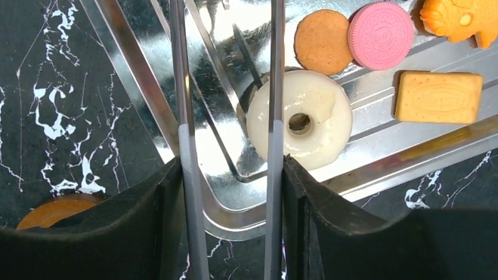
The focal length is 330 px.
### Does the orange pastry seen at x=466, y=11 come after or before the image centre in a right-to-left scan?
before

### Nudging the metal tray seen at x=394, y=151 so it sits nearer the image's vertical centre line means moving it which way, left or right?
left

### In the camera image, is it false that the orange pastry isn't on the white donut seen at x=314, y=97's left?
no

### Suppose a check flags an error unless the white donut sits right of the gripper from the camera's view. Would the check pass?
yes

